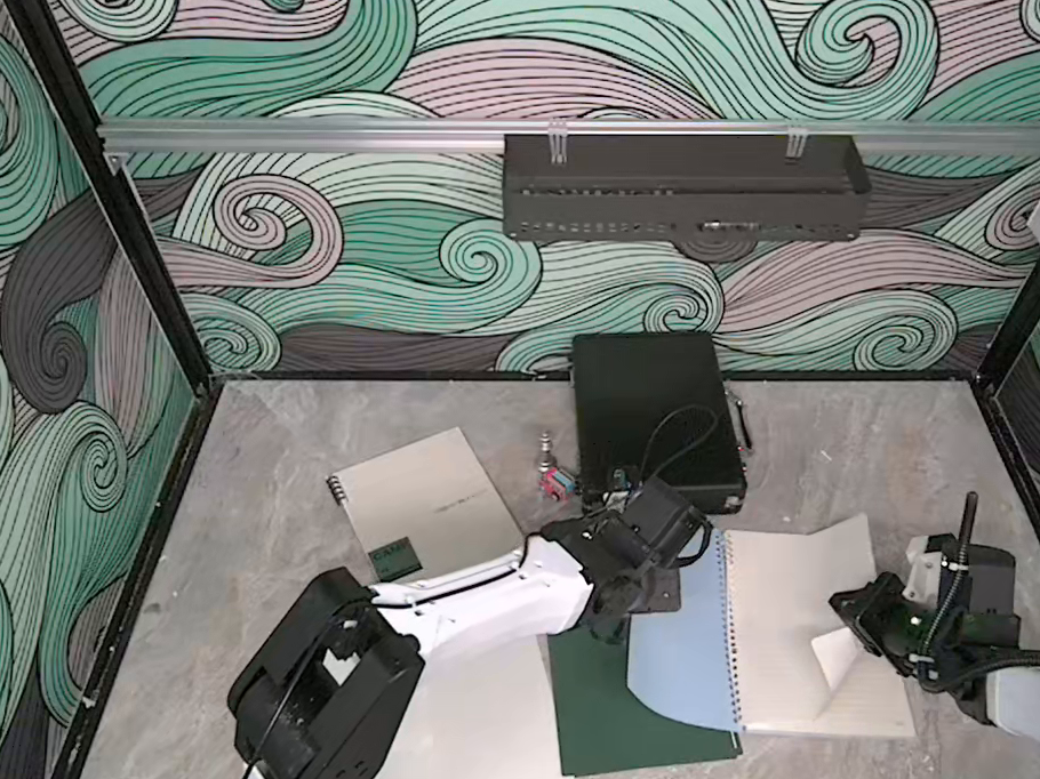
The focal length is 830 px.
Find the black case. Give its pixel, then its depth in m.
(632, 388), 1.166 m
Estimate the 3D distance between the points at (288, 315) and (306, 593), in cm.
76.5
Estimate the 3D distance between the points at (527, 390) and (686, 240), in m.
0.312
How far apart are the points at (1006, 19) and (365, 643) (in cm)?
91.1
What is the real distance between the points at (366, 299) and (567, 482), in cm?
40.9
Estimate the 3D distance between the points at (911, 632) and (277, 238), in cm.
90.0
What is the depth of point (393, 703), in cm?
48.5
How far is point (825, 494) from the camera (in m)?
1.098
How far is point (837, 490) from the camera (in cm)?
110.4
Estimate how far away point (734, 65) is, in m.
0.930
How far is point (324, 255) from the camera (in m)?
1.126
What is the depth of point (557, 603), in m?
0.613
